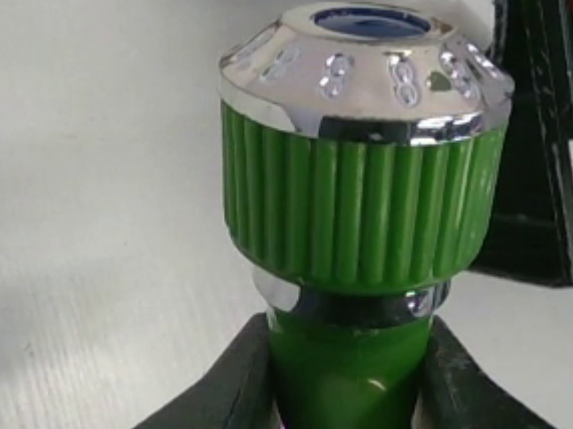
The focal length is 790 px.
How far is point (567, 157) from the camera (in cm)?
24.2
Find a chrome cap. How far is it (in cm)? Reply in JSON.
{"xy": [339, 71], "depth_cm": 9.4}
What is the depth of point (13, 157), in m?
0.246
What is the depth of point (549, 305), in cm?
41.5
